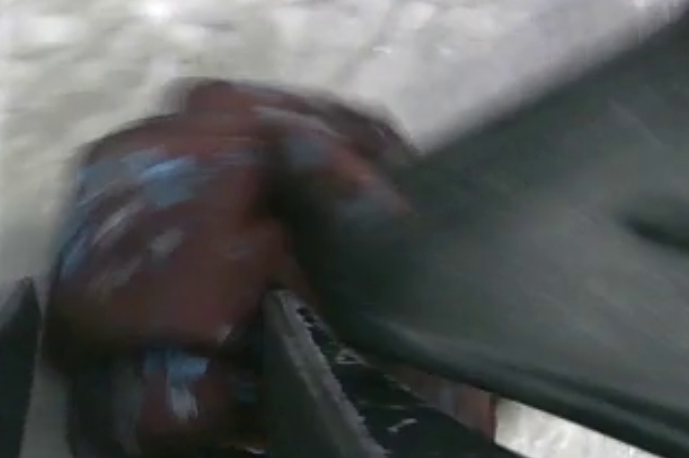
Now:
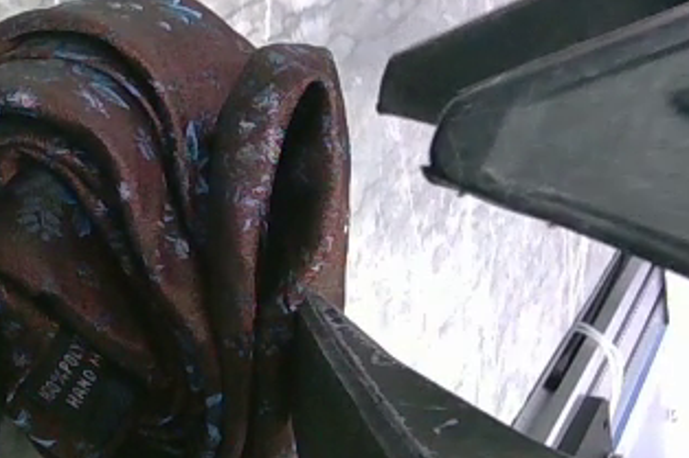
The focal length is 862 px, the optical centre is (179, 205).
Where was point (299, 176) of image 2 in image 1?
moved
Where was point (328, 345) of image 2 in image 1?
on the gripper
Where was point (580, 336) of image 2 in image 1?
out of view
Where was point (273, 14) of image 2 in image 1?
out of view
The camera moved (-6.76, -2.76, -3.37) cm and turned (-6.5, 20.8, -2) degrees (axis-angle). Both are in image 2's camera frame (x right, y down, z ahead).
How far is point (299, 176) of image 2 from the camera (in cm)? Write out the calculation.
In image 1: it moved, so can't triangulate
Depth by eye: about 14.9 cm
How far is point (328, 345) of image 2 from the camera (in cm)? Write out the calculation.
In image 1: it moves with the camera, so can't triangulate
Depth by eye: about 11.6 cm
